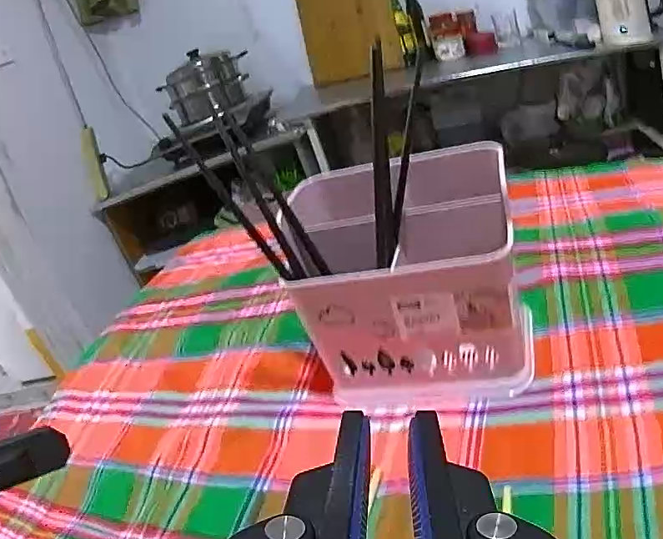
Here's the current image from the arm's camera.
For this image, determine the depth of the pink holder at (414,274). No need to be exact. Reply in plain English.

The distance between the lens and the pink holder at (414,274) is 29 cm.

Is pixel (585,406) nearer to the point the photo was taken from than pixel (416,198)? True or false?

True.

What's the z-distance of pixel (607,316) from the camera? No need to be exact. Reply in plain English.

Seen from the camera, pixel (607,316) lies at a depth of 34 cm.

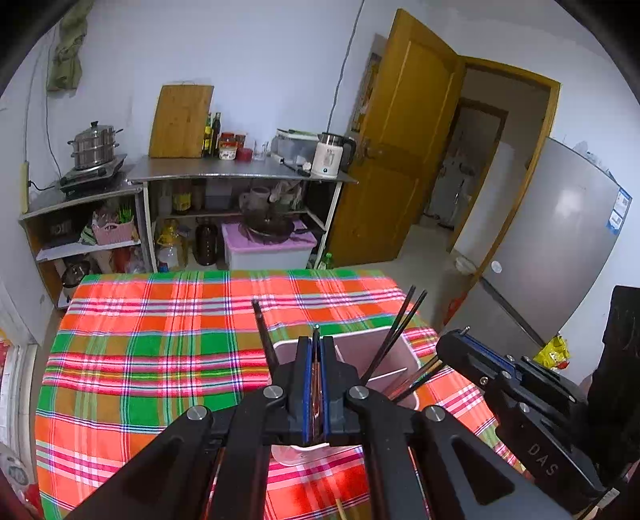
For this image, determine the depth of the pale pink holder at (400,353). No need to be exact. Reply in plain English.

The distance between the lens and the pale pink holder at (400,353) is 26 cm.

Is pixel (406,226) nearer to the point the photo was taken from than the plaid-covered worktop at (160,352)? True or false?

False.

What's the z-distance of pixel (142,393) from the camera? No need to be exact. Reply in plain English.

Seen from the camera, pixel (142,393) lies at a depth of 24 cm.

